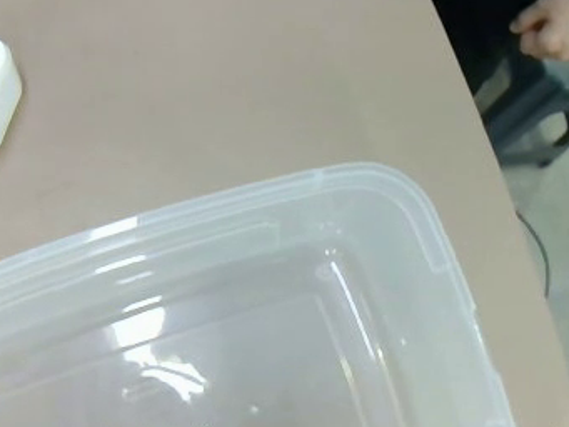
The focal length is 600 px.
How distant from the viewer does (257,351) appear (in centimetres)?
35.7

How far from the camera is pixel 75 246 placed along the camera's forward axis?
258 mm

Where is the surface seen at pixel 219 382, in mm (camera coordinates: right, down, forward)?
(-40, 100, 349)

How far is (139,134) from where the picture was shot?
382 mm

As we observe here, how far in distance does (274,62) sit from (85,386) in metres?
0.24

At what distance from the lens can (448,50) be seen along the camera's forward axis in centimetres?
42.9

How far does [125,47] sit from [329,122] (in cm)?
14.9

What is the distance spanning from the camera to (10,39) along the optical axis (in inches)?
15.27

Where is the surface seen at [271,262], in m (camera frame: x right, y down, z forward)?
(-0.008, 0.030, 0.366)

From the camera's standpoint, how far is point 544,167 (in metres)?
1.42

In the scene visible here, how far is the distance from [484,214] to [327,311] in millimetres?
130

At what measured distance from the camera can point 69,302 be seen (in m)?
0.32

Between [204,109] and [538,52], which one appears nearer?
[204,109]

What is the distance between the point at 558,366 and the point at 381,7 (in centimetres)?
29.0

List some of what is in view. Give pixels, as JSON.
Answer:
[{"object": "clear plastic bin", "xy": [448, 296]}]

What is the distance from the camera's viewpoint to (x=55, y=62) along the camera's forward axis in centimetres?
38.7

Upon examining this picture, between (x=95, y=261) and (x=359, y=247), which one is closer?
(x=95, y=261)

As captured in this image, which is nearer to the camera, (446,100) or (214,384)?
(214,384)
